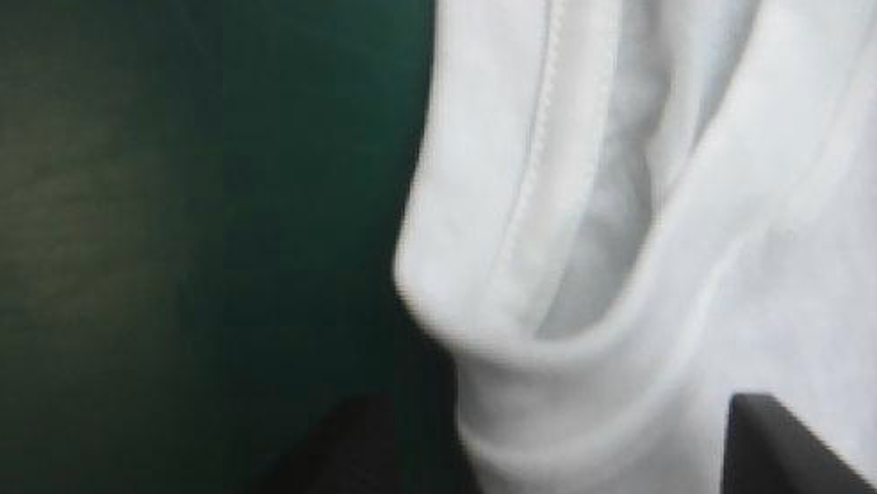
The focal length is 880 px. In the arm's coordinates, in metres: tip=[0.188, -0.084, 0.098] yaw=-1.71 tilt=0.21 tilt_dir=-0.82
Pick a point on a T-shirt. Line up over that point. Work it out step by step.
T-shirt: pixel (583, 289)
Going straight down, the gripper lands at: (555, 412)
Offset right in the picture ≈ 0.006 m
Offset up in the picture ≈ 0.018 m
Picture right, in the arm's axes = (cos(yaw), sin(yaw)) = (cos(-1.71), sin(-1.71)) = (-0.139, -0.990)
Picture up, in the arm's axes = (-sin(yaw), cos(yaw)) = (0.990, -0.139)
Move = offset right * picture right + offset up * picture up = 0.006 * (-0.139, -0.990) + 0.018 * (0.990, -0.139) = (0.017, -0.008) m
Target = tip + move = (0.188, -0.084) + (0.017, -0.008) = (0.205, -0.092) m
Length of the move = sqrt(0.017^2 + (-0.008)^2) = 0.019 m
Lined up to begin with (within 0.02 m)? 0.019 < 0.02, so yes
